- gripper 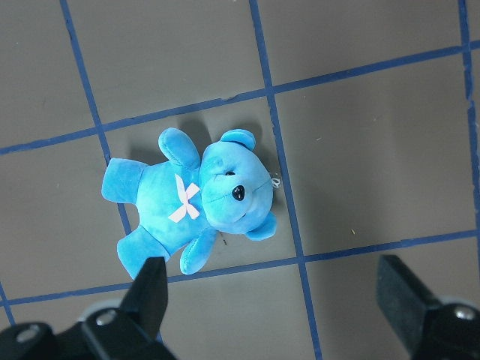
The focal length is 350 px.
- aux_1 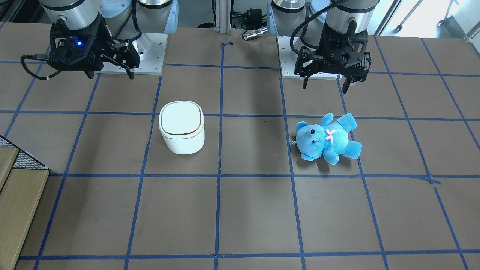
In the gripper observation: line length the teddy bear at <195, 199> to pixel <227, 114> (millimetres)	121
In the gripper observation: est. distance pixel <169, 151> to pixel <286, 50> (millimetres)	193
